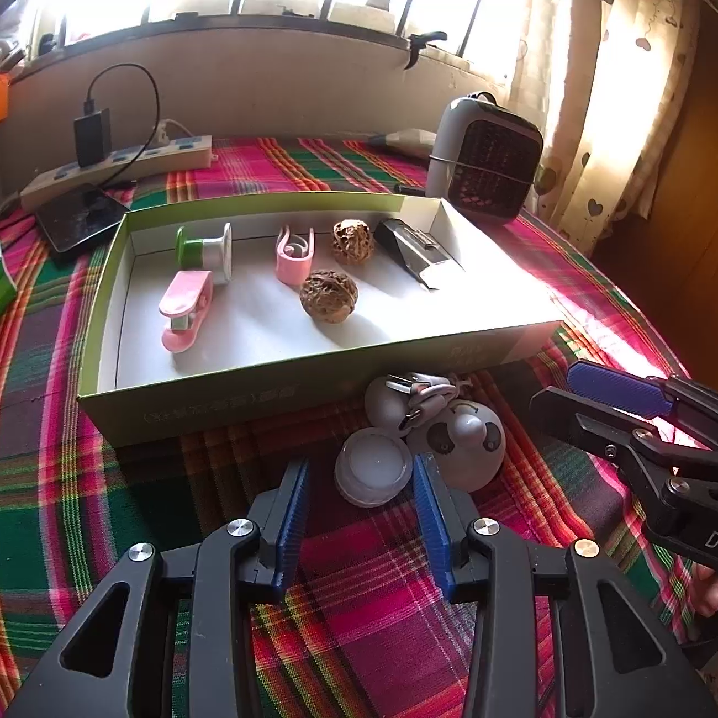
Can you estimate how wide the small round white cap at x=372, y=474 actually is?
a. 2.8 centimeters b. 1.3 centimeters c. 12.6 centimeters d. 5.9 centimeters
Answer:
a. 2.8 centimeters
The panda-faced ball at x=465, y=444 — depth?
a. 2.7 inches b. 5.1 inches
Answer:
b. 5.1 inches
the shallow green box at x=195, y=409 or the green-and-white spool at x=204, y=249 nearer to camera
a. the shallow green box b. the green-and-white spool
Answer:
a. the shallow green box
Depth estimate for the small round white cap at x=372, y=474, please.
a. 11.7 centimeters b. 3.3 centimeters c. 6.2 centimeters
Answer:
a. 11.7 centimeters
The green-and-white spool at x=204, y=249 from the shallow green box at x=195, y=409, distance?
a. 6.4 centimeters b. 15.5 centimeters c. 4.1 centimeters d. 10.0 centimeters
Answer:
d. 10.0 centimeters
